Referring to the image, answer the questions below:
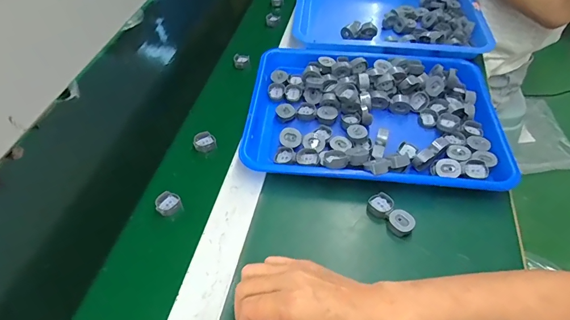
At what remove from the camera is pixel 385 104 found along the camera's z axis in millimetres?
517

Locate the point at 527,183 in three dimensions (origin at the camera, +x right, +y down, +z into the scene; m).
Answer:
(0.896, 0.087, 1.372)

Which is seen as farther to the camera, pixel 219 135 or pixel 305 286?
pixel 219 135

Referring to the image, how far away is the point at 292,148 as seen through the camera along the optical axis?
18.41 inches

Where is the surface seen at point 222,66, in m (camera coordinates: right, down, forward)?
(-0.105, -0.158, 0.624)

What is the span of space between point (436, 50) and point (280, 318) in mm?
476

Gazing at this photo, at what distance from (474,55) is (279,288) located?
0.492 metres

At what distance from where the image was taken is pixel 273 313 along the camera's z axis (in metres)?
0.291

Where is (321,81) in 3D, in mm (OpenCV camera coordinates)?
(51, -111, 527)

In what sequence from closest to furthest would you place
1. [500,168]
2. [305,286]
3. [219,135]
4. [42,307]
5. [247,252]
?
[305,286]
[247,252]
[500,168]
[219,135]
[42,307]

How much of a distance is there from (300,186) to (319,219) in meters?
0.045

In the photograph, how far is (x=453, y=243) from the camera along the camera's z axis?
15.95 inches

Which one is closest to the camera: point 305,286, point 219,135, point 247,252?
point 305,286

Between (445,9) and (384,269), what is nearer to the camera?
(384,269)

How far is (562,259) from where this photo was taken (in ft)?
4.501

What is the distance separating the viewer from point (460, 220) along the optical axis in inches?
16.62

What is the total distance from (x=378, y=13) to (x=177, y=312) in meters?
0.734

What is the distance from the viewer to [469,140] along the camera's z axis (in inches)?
18.84

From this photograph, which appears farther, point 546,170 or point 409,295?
point 546,170

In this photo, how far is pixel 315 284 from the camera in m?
0.299

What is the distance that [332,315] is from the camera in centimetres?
28.5

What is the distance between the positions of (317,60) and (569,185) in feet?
4.188

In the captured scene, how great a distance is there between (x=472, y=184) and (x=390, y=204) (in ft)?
0.312
